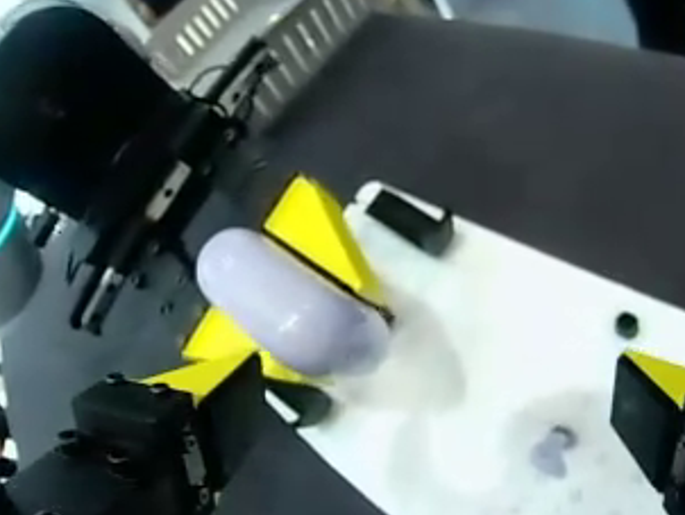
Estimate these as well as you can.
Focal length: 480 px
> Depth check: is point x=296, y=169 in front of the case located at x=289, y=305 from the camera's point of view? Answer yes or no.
No.
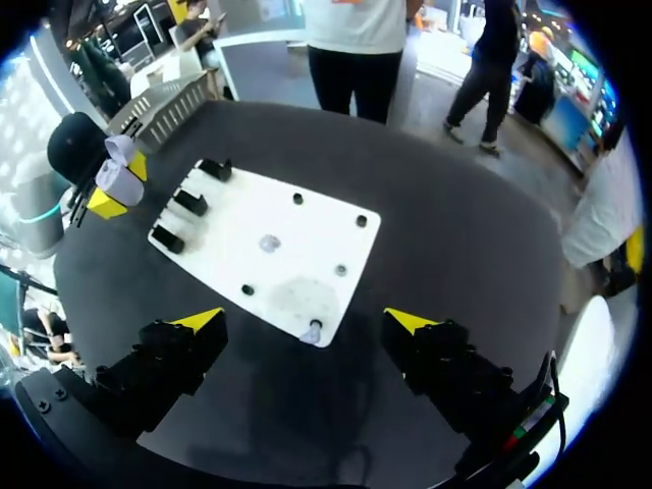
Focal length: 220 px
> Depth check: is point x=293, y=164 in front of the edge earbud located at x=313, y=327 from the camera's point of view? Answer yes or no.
No.
